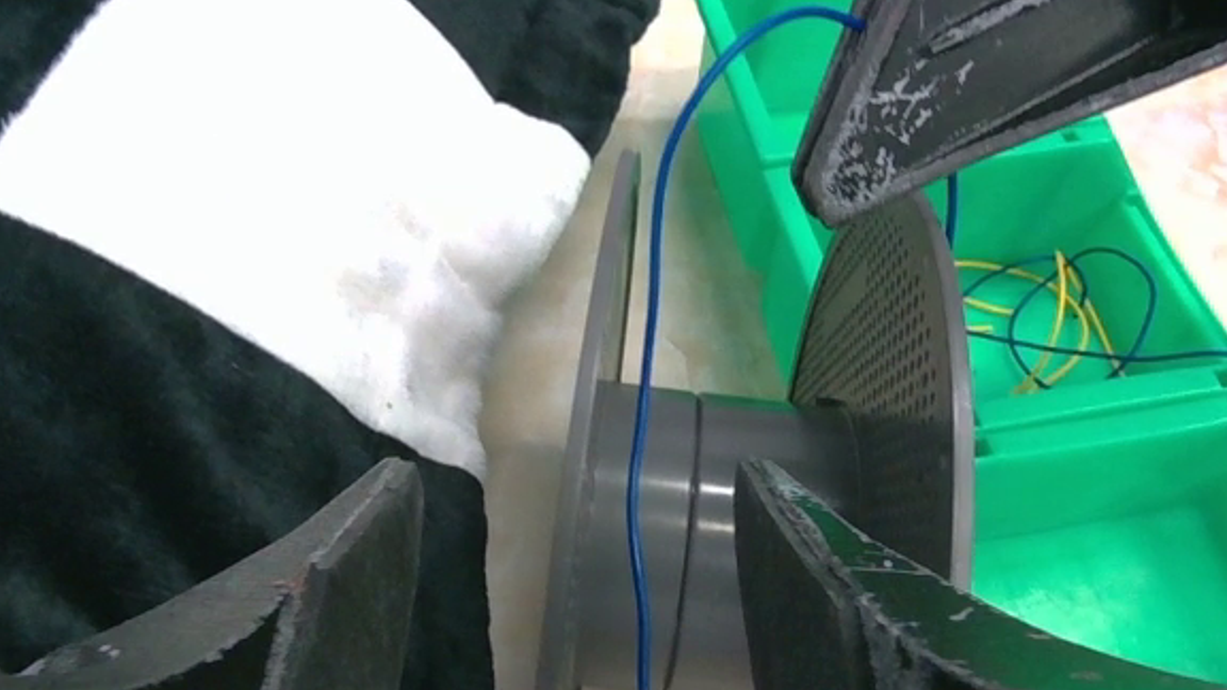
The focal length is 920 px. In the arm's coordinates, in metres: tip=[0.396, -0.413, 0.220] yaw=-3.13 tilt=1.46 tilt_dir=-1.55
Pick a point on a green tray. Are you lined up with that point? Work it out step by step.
Green tray: pixel (1168, 539)
Spot straight below the gripper: (581, 516)
Gap right in the picture ~ 0.214 m
Gap up in the picture ~ 0.076 m (as if seen from straight overhead; perspective puts the point's pixel below the landing spot)
Picture right, in the arm's axes = (cos(yaw), sin(yaw)) = (cos(-3.13), sin(-3.13)) = (-1.000, -0.012)
Picture up, in the arm's axes = (-sin(yaw), cos(yaw)) = (0.012, -1.000)
Move = gap right * picture right + gap up * picture up = 0.214 * (-1.000, -0.012) + 0.076 * (0.012, -1.000) = (-0.213, -0.079) m
New position = tip + move = (0.396, -0.413) + (-0.213, -0.079) = (0.183, -0.492) m
Length of the move = sqrt((-0.213)**2 + (-0.079)**2) = 0.227 m
Lined up (within 0.02 m)? 0.227 >= 0.02, so no
